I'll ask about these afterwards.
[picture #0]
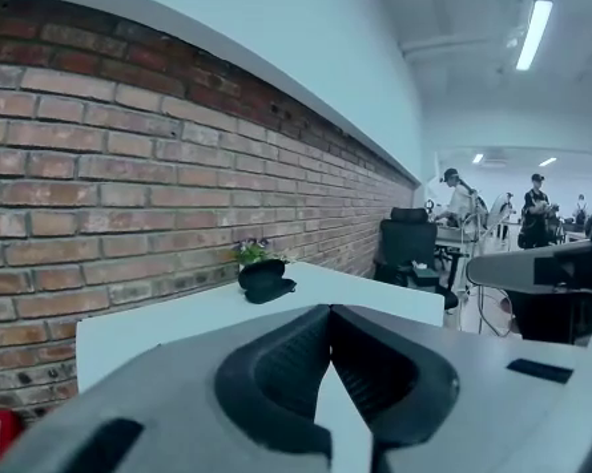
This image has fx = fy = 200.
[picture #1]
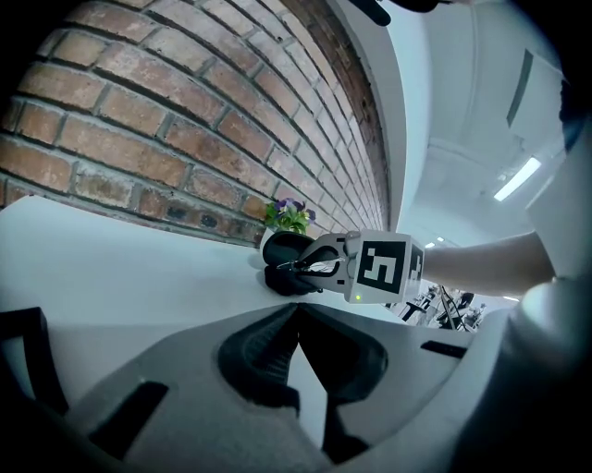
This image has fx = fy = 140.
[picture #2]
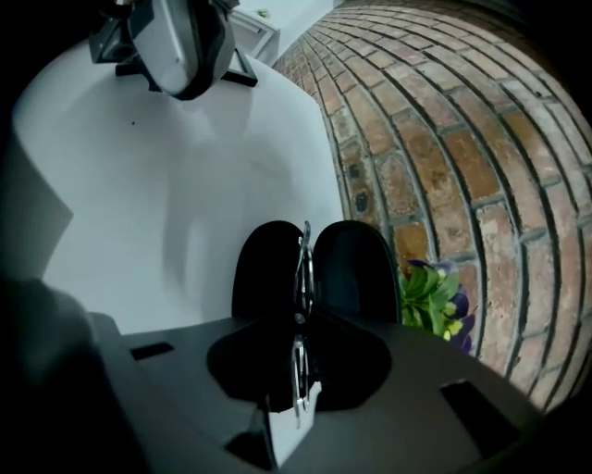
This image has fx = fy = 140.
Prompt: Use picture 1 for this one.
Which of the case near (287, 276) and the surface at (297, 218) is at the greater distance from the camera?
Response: The surface at (297, 218).

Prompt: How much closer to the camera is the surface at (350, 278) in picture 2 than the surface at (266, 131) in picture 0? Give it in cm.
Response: 56 centimeters.

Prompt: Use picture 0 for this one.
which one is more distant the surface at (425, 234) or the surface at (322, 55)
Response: The surface at (425, 234).

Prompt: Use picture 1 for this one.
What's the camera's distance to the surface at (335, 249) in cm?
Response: About 22 centimeters.

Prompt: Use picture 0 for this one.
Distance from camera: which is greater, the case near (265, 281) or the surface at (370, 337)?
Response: The case near (265, 281).

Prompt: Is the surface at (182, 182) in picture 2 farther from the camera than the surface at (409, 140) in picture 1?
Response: No.

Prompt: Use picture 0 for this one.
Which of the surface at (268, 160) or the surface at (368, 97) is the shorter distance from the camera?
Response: The surface at (268, 160).

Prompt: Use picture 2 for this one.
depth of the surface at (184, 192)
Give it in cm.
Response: About 9 centimeters.

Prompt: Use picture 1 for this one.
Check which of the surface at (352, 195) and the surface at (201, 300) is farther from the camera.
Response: The surface at (352, 195).

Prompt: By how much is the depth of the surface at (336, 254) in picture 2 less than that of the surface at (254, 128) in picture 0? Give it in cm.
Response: 51 centimeters.

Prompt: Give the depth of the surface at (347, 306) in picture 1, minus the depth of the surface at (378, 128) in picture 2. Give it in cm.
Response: 10 centimeters.

